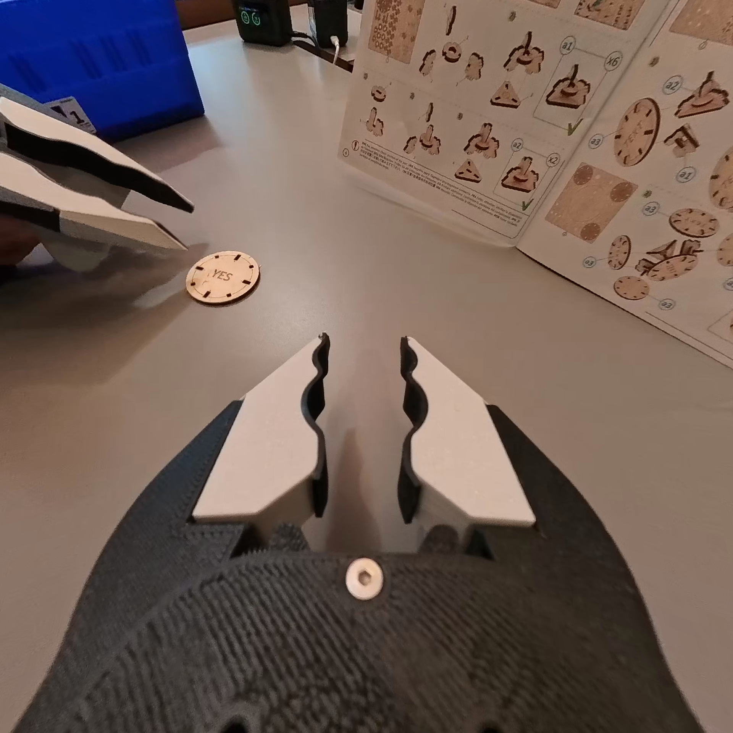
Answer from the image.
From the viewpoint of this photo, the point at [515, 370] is 19.3 centimeters away.
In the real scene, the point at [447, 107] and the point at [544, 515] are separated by 27.0 centimeters, point to point.
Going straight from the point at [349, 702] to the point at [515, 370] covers 18.6 centimeters.
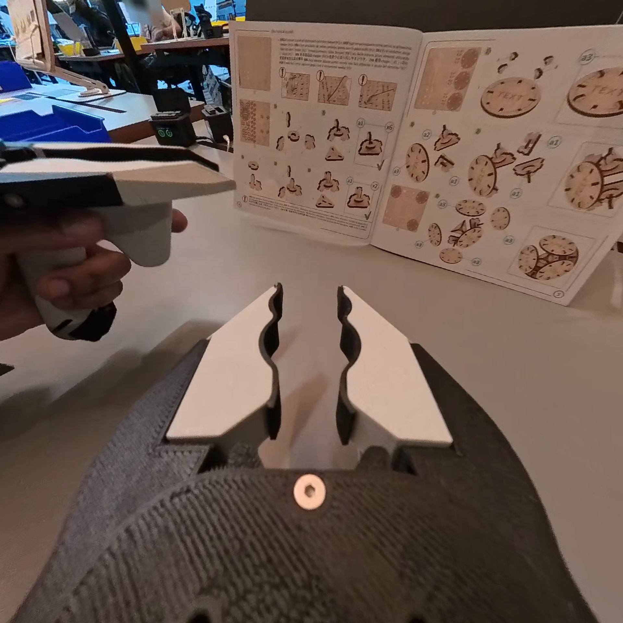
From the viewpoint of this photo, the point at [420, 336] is 21.0 centimeters away.
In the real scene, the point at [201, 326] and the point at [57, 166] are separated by 13.8 centimeters, point to point.
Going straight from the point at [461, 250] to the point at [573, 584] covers 24.6 centimeters.
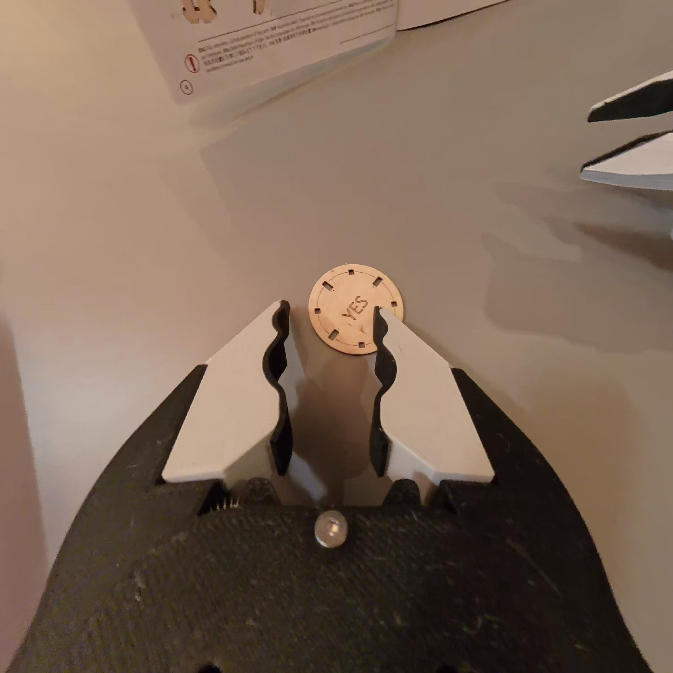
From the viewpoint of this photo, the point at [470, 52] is 21.6 centimeters away.
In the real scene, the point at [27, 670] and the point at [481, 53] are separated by 35.2 centimeters, point to point.
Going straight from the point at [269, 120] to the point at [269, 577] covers 23.6 centimeters.
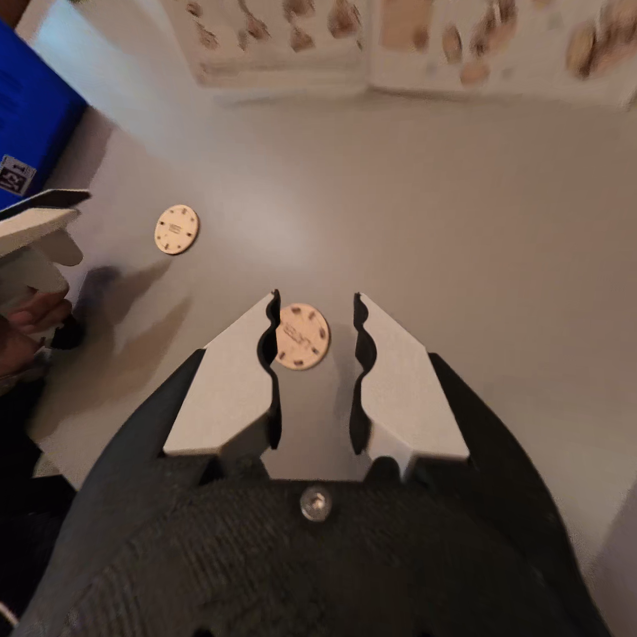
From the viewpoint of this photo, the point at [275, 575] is 4.1 centimeters away.
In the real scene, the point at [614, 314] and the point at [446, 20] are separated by 22.5 centimeters, point to point.
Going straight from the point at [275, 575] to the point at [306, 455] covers 17.5 centimeters.
